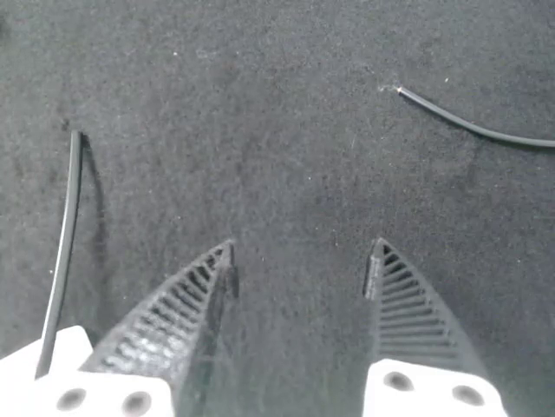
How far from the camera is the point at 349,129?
0.17m

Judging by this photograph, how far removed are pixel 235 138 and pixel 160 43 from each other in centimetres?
6.2

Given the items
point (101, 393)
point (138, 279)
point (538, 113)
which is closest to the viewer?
point (101, 393)

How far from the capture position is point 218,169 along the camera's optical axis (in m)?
0.17

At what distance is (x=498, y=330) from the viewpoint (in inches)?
5.69

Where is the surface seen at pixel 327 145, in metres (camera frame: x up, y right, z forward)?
(0.024, 0.023, 0.167)

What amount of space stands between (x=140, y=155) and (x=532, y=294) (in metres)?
0.17

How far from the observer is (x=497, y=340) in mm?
144

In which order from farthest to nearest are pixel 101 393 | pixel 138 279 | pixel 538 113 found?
1. pixel 138 279
2. pixel 538 113
3. pixel 101 393

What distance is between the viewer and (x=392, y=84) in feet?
0.54

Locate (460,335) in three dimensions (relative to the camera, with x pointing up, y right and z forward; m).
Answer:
(-0.030, 0.043, 0.091)

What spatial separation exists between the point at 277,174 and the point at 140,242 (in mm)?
70

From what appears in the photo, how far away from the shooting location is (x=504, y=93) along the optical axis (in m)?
0.16

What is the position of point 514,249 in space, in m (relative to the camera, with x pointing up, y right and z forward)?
(-0.018, 0.090, 0.148)

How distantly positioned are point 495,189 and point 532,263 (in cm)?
3.0

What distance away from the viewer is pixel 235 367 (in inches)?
6.38

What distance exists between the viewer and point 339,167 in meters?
0.17

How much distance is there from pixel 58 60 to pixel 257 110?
0.11 m

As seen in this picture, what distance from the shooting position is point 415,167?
0.522 ft

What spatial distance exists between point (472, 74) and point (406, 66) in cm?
2.6

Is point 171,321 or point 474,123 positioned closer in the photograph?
point 171,321

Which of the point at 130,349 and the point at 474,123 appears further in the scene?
the point at 474,123

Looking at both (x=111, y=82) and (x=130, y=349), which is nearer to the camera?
(x=130, y=349)
